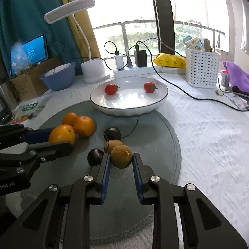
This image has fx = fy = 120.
What depth does the camera see the brown round fruit near (121,157) at?
A. 22.3 cm B. 11.1 cm C. 44.8 cm
B
Say which is nearer to the lens: the surface at (51,175) or the surface at (160,202).
A. the surface at (51,175) B. the surface at (160,202)
B
Tell me how much more distant the surface at (128,67) is than the white plate near (128,112).
A. 10.2 cm B. 21.1 cm
B
From where this photo was taken, how far away is the surface at (91,59)?
A. 43.0 cm B. 83.9 cm
A
Looking at this photo, what's the depth of the surface at (81,45)?
A. 39.2 cm B. 70.3 cm
A
In this picture, how far from the camera is the surface at (59,58)?
A. 96.9 cm B. 48.1 cm
B
